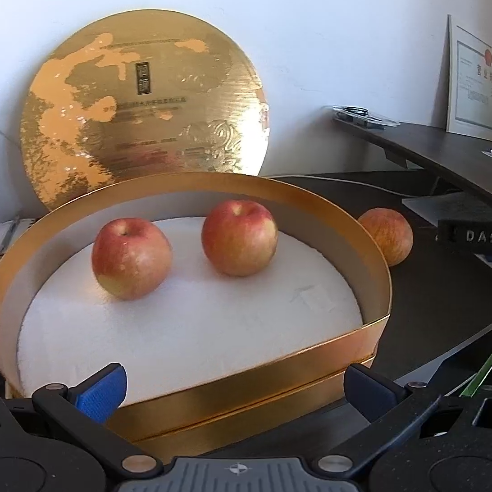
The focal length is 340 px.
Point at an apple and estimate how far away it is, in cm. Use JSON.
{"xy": [131, 258], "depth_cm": 28.4}
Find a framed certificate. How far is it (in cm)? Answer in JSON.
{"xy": [481, 97], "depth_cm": 62.5}
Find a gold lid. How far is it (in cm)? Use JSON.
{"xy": [143, 92], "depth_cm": 38.6}
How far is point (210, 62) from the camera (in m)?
0.400
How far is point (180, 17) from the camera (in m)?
0.360
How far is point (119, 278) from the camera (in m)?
0.287
